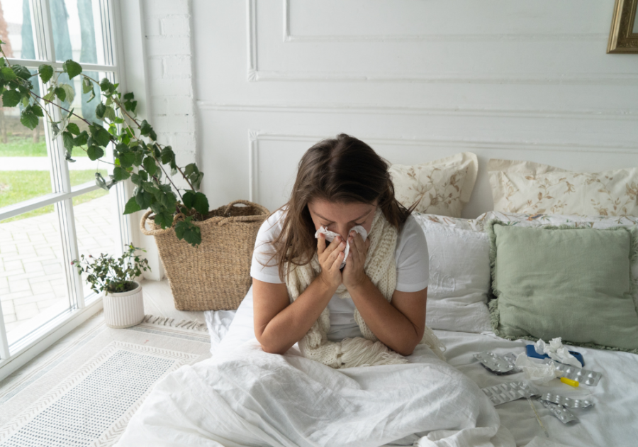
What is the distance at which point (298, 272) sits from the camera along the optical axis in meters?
1.19

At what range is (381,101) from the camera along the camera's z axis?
209cm

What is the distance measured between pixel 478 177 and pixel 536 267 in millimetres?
656

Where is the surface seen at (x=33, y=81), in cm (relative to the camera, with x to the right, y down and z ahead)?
(-113, -56, 174)

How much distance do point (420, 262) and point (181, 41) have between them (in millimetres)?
1759

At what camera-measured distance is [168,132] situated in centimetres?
236

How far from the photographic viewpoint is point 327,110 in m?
2.16

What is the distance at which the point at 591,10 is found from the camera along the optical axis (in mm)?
1794

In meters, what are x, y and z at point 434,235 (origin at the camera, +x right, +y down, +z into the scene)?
(0.44, 0.04, 1.70)

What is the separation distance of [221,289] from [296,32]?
1.29 metres

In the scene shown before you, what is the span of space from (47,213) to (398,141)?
1.59 metres

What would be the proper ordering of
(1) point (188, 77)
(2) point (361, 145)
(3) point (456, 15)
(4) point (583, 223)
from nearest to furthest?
(2) point (361, 145), (4) point (583, 223), (3) point (456, 15), (1) point (188, 77)

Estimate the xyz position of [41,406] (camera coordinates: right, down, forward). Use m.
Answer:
(-0.94, 0.62, 1.50)

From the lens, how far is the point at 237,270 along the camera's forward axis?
2133 millimetres

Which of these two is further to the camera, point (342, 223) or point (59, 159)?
point (59, 159)

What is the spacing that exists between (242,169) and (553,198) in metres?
1.48

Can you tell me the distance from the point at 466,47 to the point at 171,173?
4.78ft

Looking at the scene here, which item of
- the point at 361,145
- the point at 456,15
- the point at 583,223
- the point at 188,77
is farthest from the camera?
the point at 188,77

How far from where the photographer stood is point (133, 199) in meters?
1.81

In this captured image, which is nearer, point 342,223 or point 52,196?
point 342,223

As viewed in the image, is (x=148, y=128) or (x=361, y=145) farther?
(x=148, y=128)

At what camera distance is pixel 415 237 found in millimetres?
1188

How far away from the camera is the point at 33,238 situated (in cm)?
182
